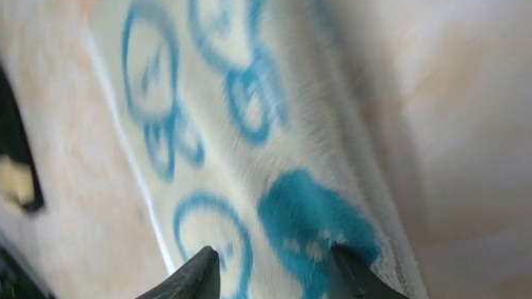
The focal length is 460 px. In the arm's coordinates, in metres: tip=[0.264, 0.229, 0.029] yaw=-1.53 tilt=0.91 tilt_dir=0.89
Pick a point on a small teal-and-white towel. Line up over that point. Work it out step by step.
Small teal-and-white towel: pixel (240, 125)
Where the gripper would land: (293, 247)
Gap right in the picture ~ -0.021 m
Gap up in the picture ~ 0.040 m
Picture right, in the arm's axes = (cos(yaw), sin(yaw)) = (cos(-1.53), sin(-1.53)) = (0.041, -0.999)
Picture up, in the arm's axes = (-sin(yaw), cos(yaw)) = (0.999, 0.041)
Move = gap right * picture right + gap up * picture up = -0.021 * (0.041, -0.999) + 0.040 * (0.999, 0.041) = (0.039, 0.023) m
Target = tip + move = (0.264, 0.229) + (0.039, 0.023) = (0.303, 0.252) m
Length of the move = sqrt(0.039**2 + 0.023**2) = 0.045 m
Lined up before the move (within 0.02 m)? 0.045 >= 0.02, so no
